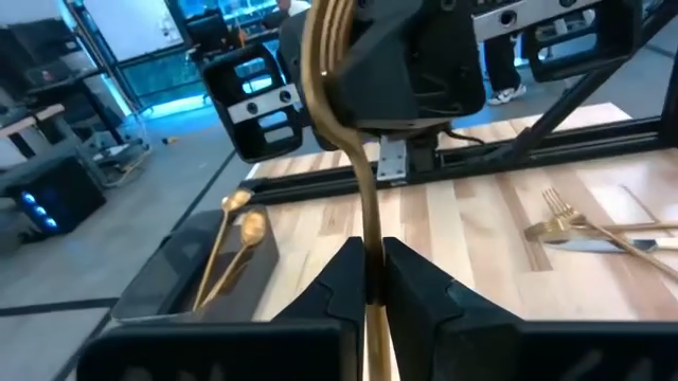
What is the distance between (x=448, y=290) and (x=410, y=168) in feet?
1.751

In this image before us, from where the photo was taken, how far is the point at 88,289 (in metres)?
2.076

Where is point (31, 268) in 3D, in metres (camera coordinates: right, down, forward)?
(-2.263, 0.543, 2.473)

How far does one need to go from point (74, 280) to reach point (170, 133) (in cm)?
233.7

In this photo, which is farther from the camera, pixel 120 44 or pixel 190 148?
pixel 120 44

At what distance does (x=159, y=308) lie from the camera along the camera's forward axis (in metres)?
0.454

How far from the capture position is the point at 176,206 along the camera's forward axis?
8.782 feet

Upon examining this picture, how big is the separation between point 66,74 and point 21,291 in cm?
224.7

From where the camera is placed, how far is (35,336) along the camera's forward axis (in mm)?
1848

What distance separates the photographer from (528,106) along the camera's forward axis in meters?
2.505

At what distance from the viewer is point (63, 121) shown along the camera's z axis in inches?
122.93

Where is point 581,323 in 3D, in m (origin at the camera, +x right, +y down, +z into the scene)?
(0.025, 0.014, 0.036)

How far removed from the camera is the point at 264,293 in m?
0.469

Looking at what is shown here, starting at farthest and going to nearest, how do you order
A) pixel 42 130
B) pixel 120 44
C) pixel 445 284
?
1. pixel 120 44
2. pixel 42 130
3. pixel 445 284

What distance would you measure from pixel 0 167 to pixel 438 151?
3.723 m

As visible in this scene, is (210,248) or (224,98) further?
(210,248)

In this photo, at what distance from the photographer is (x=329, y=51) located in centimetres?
9.3

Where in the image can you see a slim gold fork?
[364, 201]
